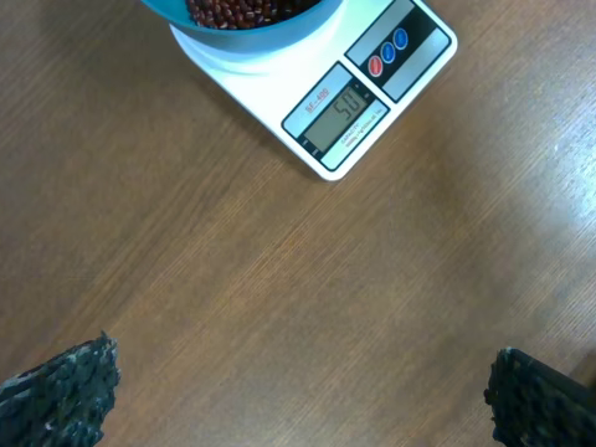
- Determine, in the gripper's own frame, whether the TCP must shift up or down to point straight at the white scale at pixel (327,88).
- up
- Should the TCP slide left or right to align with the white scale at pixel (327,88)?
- right
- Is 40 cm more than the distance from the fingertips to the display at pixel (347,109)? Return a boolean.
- true
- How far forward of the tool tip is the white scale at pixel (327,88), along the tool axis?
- 0.253 m
